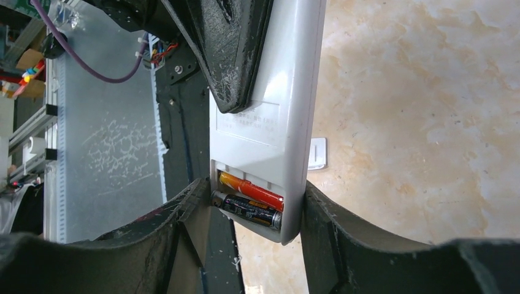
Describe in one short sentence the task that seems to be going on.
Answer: The batteries of a white handheld device are being put in or taken out.
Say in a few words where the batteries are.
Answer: in the white device's open compartment
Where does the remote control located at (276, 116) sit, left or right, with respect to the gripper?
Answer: right
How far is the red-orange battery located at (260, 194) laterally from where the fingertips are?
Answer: right by 0.4 centimeters
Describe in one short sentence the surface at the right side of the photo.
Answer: It is a beige, mottled surface that looks like stone or tile.
